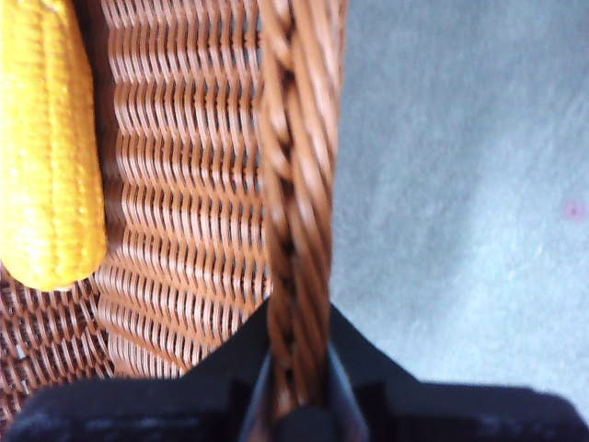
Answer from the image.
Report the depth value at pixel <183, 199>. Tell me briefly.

The distance from the camera to pixel <183, 199> is 19.4 cm.

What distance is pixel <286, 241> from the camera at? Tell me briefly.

Looking through the camera, pixel <286, 241> is about 9.2 cm away.

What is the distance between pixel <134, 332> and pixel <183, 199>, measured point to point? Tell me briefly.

The real-world distance between pixel <134, 332> and pixel <183, 199> is approximately 8.5 cm.

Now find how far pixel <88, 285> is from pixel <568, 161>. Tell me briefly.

Straight-line distance, pixel <568, 161> to pixel <88, 285>: 27.4 cm.

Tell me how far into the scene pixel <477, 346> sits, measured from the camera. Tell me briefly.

From the viewpoint of this photo, pixel <477, 346> is 25.1 cm away.

